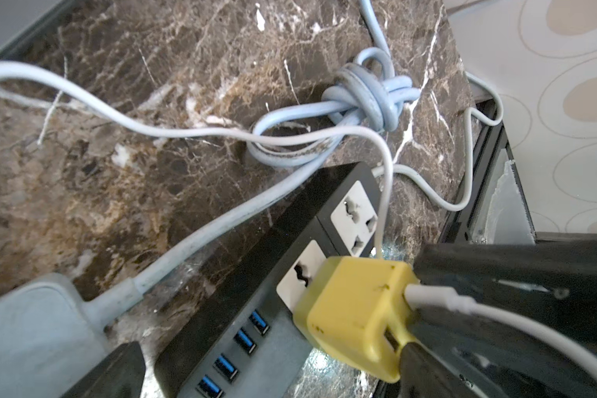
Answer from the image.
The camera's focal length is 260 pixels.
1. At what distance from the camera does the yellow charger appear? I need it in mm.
The range from the camera to the yellow charger is 106 mm.
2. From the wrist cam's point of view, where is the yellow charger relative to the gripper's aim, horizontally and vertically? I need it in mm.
To point right at the yellow charger, I need to shift 35 mm right and 5 mm up.
